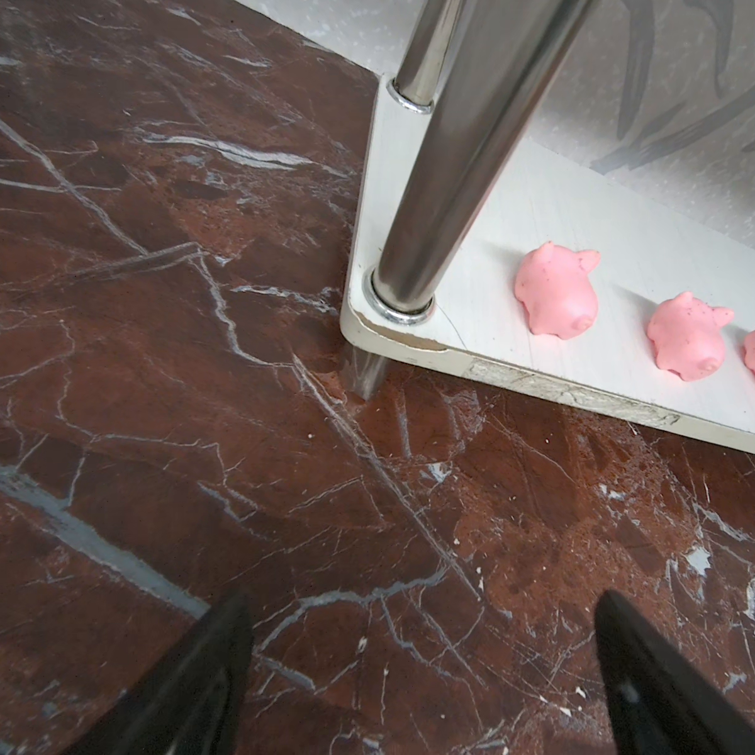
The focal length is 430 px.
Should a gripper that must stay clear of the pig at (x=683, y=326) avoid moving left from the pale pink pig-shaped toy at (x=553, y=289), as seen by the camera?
no
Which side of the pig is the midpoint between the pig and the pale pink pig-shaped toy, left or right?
left
